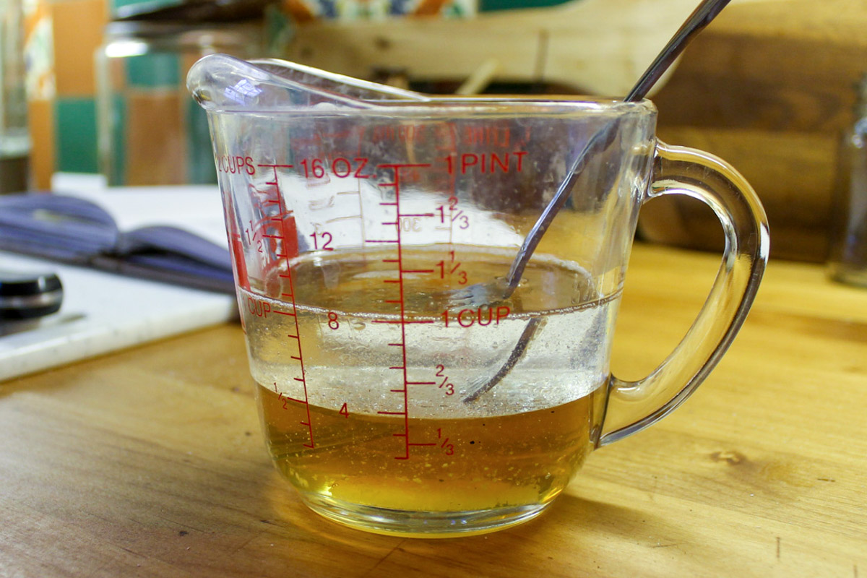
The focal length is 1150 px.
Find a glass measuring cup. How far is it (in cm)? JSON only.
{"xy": [400, 267], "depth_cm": 27.4}
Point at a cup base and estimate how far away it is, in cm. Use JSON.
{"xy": [420, 519], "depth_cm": 26.4}
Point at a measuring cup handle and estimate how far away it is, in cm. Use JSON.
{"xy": [719, 300], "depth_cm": 28.4}
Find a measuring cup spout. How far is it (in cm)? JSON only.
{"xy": [280, 86], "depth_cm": 26.6}
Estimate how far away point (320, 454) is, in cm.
26.9
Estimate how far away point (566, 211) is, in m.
0.27
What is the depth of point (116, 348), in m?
0.42
